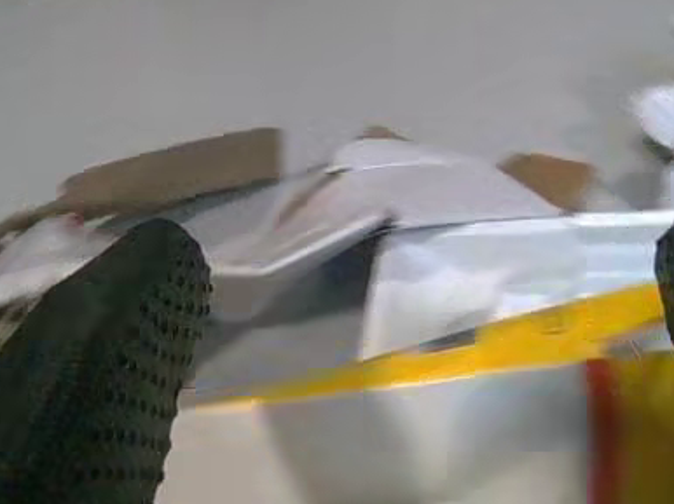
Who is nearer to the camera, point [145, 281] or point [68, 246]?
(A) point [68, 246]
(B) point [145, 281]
B
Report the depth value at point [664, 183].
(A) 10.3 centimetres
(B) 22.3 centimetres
B
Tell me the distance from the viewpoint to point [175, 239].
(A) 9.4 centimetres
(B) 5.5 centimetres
A
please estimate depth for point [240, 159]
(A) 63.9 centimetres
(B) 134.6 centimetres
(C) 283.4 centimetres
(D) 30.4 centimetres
D
